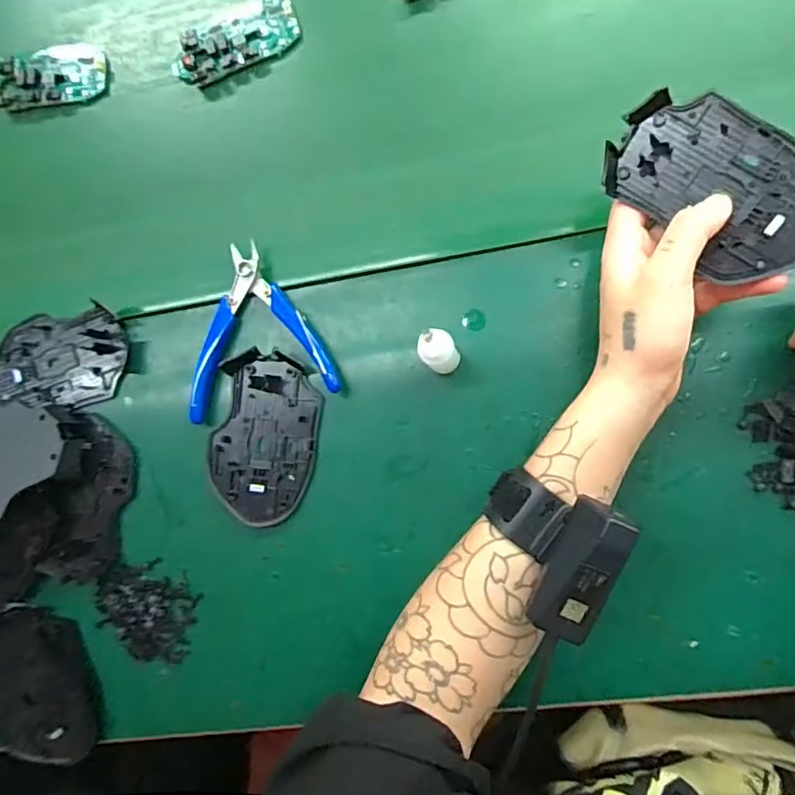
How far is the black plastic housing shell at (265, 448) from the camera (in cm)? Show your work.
Edges: (278, 350), (250, 526)
Physical span: about 12.4 cm
Apparent span = sqrt((278 - 250)^2 + (526 - 350)^2) = 178 px
Focal length: about 550 px
Distance from the camera = focal length * physical span / apparent span = 550 * 12.4 / 178 = 38.3 cm
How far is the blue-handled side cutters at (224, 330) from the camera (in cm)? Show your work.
Edges: (253, 242), (196, 424)
Physical span: about 13.2 cm
Apparent span = sqrt((253 - 196)^2 + (424 - 242)^2) = 191 px
Distance from the camera = focal length * physical span / apparent span = 550 * 13.2 / 191 = 38.0 cm
